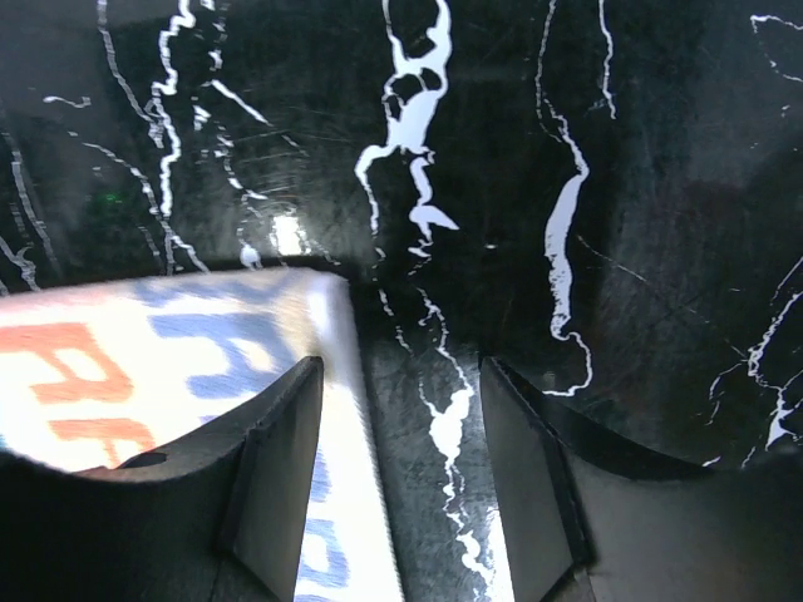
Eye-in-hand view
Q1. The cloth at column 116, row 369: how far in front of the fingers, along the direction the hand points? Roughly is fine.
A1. 1 cm

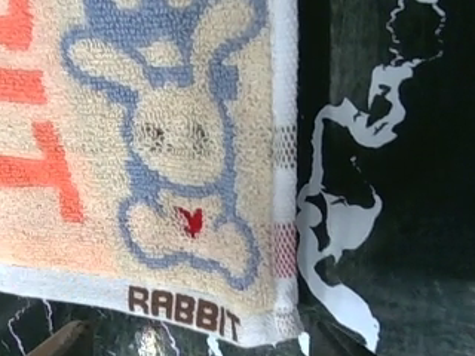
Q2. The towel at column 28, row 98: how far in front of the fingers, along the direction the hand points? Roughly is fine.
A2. 7 cm

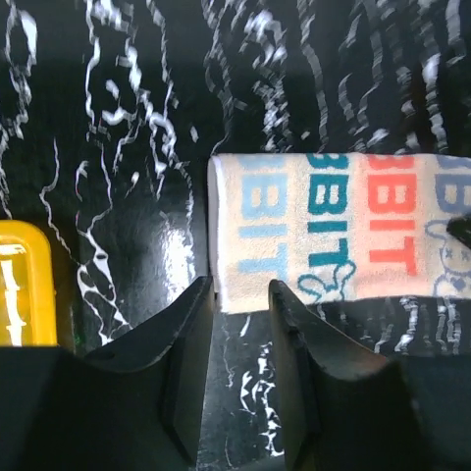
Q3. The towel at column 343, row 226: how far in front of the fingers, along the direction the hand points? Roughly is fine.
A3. 14 cm

